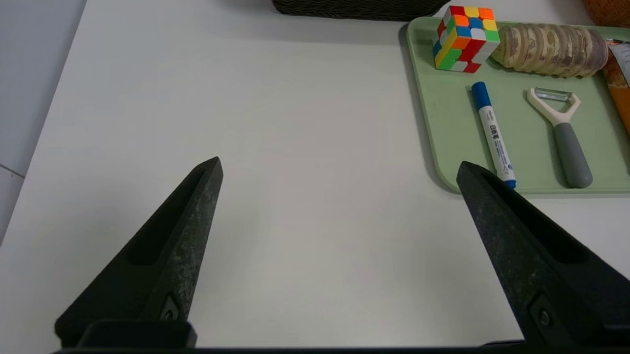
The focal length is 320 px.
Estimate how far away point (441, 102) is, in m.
0.398
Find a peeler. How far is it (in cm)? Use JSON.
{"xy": [578, 175], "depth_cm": 35.1}
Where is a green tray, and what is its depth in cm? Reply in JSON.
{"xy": [451, 117], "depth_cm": 38.9}
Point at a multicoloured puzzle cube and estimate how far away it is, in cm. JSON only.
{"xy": [466, 36], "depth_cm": 37.0}
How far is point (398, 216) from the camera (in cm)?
33.1
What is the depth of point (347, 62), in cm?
41.2
